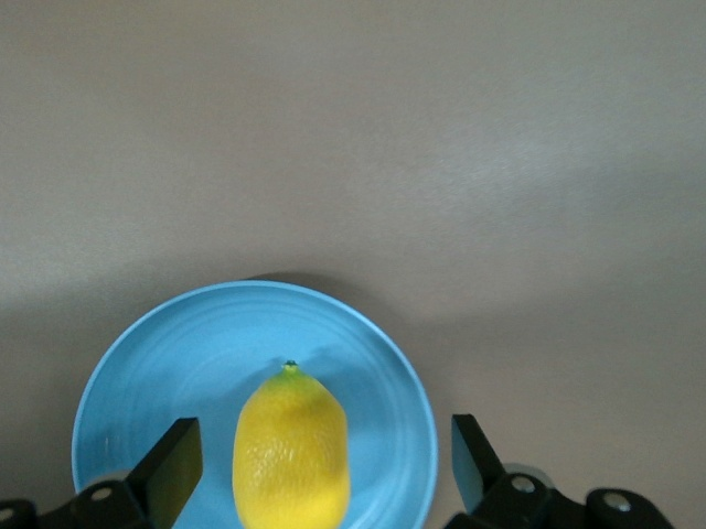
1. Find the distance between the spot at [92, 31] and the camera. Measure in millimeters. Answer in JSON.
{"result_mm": 237}
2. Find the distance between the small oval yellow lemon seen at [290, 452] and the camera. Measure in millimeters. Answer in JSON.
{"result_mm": 199}
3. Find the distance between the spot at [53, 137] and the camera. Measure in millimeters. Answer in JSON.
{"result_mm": 241}
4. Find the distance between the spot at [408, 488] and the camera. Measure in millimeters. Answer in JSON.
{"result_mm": 247}
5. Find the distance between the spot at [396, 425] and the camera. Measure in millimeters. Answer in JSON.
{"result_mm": 248}
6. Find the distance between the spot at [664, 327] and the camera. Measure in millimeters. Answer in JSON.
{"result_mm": 261}
